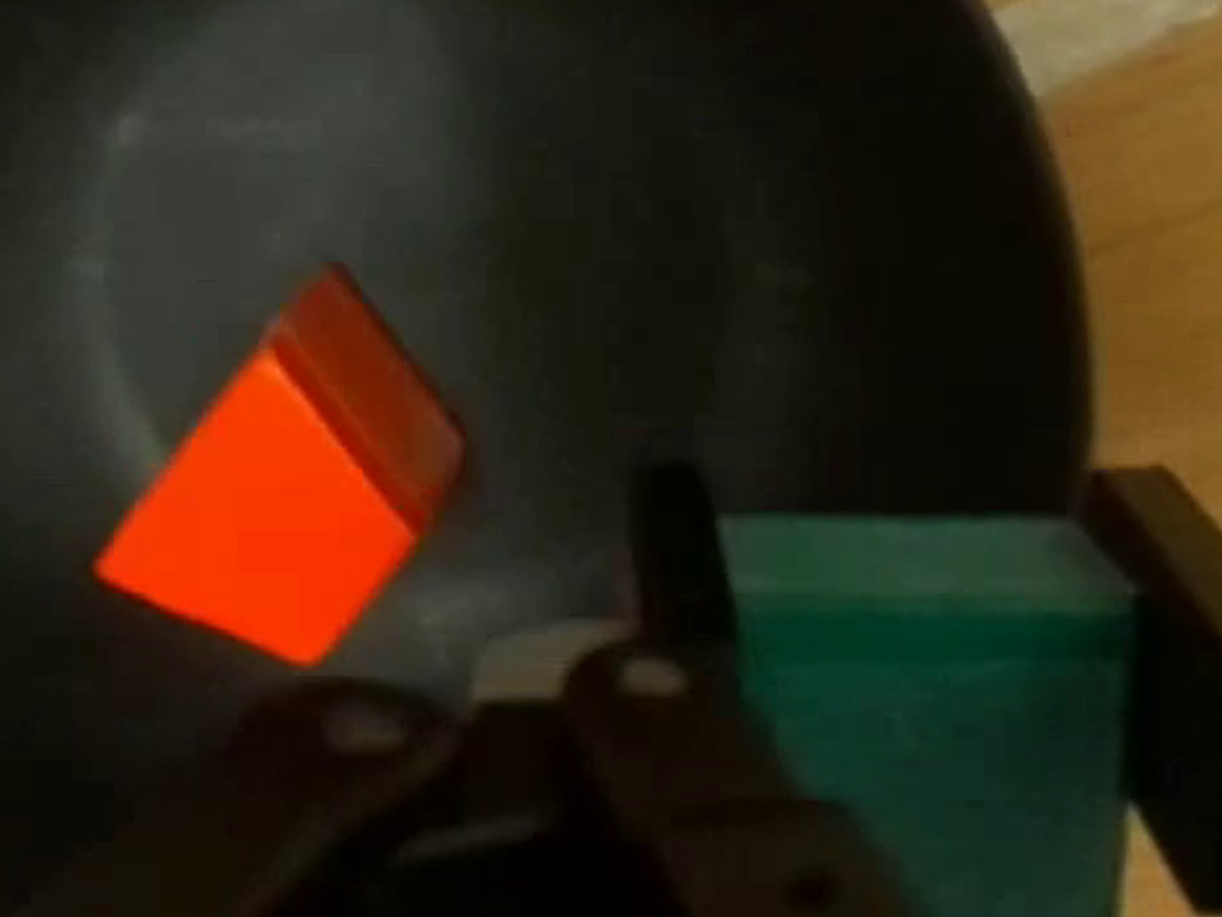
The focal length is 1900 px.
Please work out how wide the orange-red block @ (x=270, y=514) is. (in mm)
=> 32mm
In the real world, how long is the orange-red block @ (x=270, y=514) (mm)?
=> 47mm
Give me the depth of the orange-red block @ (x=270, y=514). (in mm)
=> 252mm
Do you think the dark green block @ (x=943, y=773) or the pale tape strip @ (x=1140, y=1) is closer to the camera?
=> The dark green block
